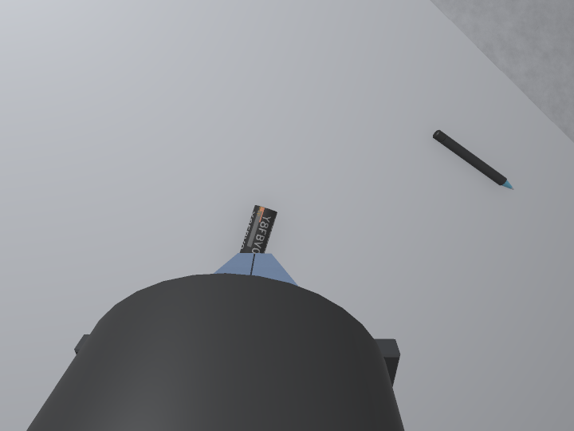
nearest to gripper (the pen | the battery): The battery
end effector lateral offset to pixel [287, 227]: 1.1 cm right
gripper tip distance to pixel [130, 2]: 29.0 cm
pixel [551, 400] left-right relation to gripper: Right
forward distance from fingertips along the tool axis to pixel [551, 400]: 11.6 cm
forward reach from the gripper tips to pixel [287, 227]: 16.4 cm
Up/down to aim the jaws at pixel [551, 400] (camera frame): Down
